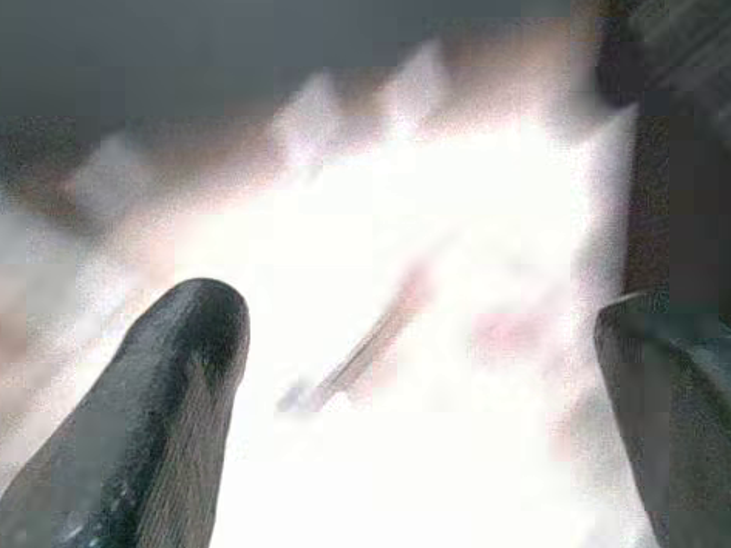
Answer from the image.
How much further away from here is the spot at 499,434 than the spot at 215,471?
1. 74.4cm 2. 162.0cm
1. 74.4cm
Camera distance of the spot at 249,48?
1. 129.3cm 2. 86.9cm 3. 192.6cm
2. 86.9cm
Does the spot at 521,329 appear closer to the camera than the spot at 175,374 in this picture?
1. No 2. Yes
1. No
Report the depth value at the spot at 390,408.
1. 124.0cm 2. 87.7cm
2. 87.7cm
Give an estimate of the distance between the spot at 521,329 and the spot at 215,471.
1. 40.4cm 2. 176.5cm 3. 84.5cm
3. 84.5cm
The spot at 421,519 is how far from the camera?
1. 16.6cm 2. 36.3cm 3. 79.4cm
3. 79.4cm
